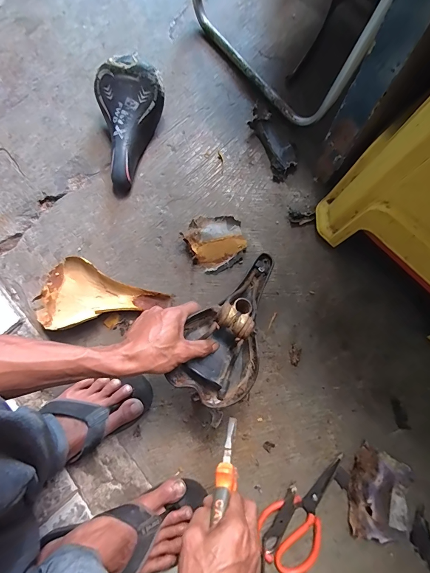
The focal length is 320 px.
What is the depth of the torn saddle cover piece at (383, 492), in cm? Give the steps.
Opposite edges: (366, 441), (360, 538)
Physical span ≈ 15.6 cm
Span in the image = √((366 − 360)² + (538 − 441)²) = 97 px
Depth = focal length × physical span ÷ span in the image = 320 × 15.6 ÷ 97 = 51.5 cm
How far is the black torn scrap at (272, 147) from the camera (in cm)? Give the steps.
Opposite edges: (255, 103), (288, 175)
Physical span ≈ 16.1 cm
Span in the image = √((288 − 255)² + (175 − 103)²) = 79 px
Depth = focal length × physical span ÷ span in the image = 320 × 16.1 ÷ 79 = 65.2 cm
